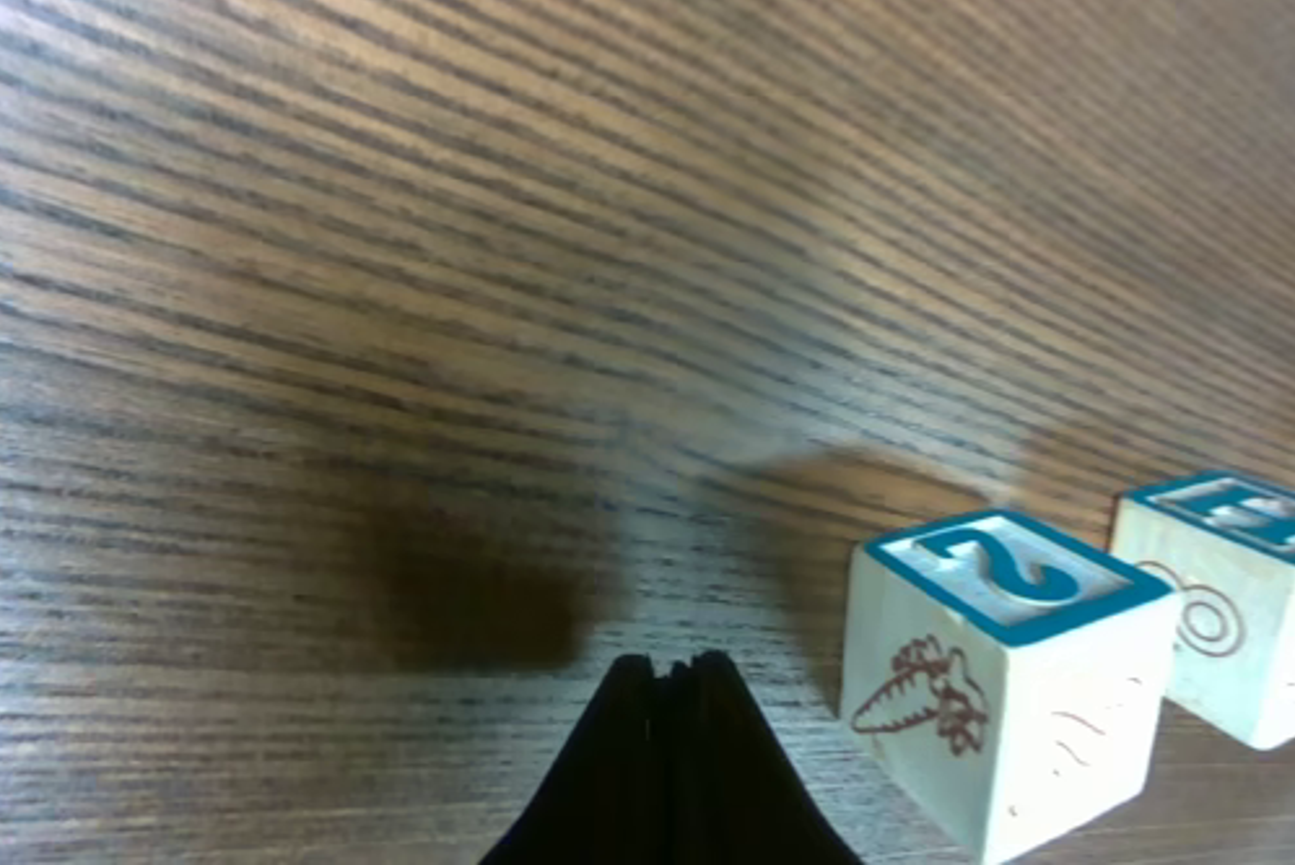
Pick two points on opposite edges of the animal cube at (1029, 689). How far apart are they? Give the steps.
Actual size ≈ 3.9 cm
Endpoints: (845, 675), (1158, 699)
Size in pixels = √((1158 - 845)² + (699 - 675)²) = 314 px
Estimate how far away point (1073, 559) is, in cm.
11.1
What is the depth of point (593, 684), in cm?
10.4
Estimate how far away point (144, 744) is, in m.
0.08
